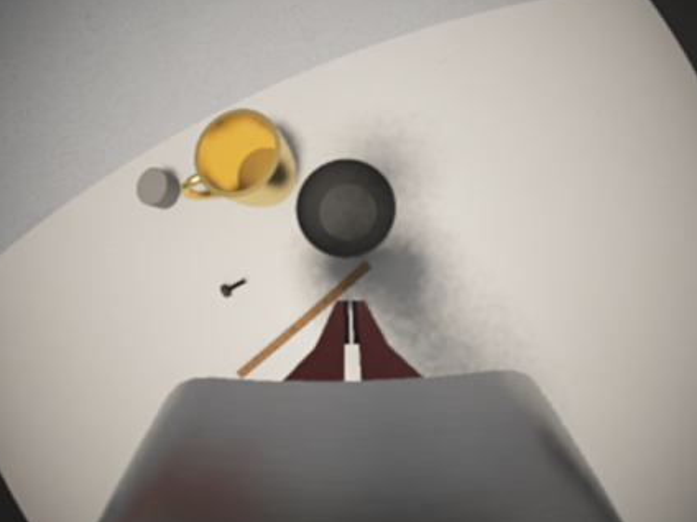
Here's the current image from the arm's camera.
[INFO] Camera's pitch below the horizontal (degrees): 86
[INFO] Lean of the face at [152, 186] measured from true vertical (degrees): 90
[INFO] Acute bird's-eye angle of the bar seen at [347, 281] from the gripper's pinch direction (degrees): 41
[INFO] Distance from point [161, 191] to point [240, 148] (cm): 9.3
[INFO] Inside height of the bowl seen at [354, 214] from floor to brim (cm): 3.0
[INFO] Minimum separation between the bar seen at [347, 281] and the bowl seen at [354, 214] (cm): 1.4
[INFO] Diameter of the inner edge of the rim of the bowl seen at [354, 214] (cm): 8.7
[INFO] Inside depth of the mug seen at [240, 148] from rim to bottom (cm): 7.8
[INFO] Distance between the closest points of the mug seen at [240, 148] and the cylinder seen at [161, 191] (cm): 3.8
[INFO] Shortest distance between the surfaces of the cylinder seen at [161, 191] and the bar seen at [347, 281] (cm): 18.0
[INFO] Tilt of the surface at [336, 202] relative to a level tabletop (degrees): 0
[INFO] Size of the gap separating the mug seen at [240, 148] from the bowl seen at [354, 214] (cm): 1.1
